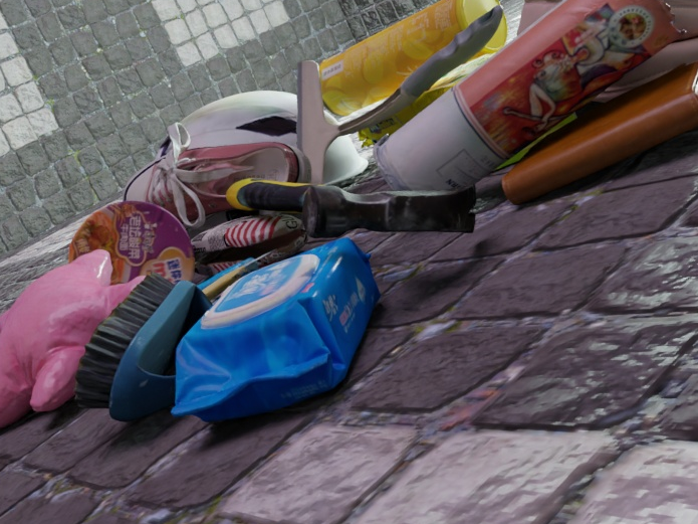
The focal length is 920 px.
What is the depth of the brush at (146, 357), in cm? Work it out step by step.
Edges: (165, 278), (113, 418)
True span across the line of sight ≈ 9.3 cm
Span in the image = √((165 - 113)² + (418 - 278)²) = 149 px
Depth = focal length · true span / span in the image = 920 · 9.3 / 149 = 57.4 cm
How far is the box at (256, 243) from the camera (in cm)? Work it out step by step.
Edges: (194, 255), (303, 224)
True span across the line of sight ≈ 10.3 cm
Span in the image = √((303 - 194)² + (255 - 224)²) = 113 px
Depth = focal length · true span / span in the image = 920 · 10.3 / 113 = 83.9 cm
